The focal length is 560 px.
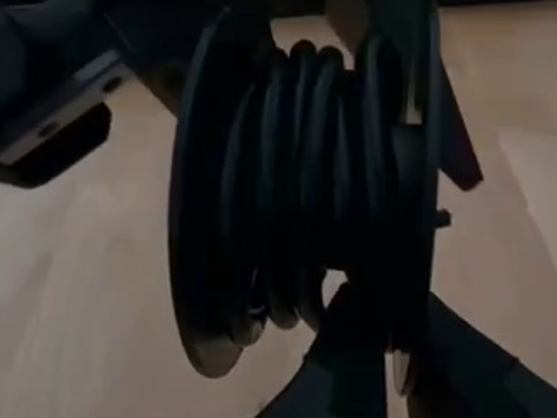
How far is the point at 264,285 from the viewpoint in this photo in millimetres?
100

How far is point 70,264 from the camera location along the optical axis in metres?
0.308

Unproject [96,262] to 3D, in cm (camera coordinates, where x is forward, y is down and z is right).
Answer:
(30.6, 2.8, -9.4)

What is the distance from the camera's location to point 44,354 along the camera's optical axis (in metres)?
0.269

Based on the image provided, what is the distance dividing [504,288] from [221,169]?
20.3 centimetres

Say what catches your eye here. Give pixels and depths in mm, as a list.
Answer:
- black reel (313, 198): 95 mm

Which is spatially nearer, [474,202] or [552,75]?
[474,202]

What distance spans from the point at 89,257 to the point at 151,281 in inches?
1.64

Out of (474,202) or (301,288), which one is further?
(474,202)

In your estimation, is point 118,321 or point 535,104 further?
point 535,104

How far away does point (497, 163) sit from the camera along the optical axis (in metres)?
0.322

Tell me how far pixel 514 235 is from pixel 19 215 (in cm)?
27.6

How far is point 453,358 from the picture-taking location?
7.4cm

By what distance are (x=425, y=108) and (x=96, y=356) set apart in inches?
8.54

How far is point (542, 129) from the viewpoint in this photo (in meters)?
0.340

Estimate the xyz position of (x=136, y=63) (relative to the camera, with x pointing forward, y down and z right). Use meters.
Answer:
(0.145, -0.036, -0.035)

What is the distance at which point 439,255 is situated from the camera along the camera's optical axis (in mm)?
279

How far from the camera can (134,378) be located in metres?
0.253
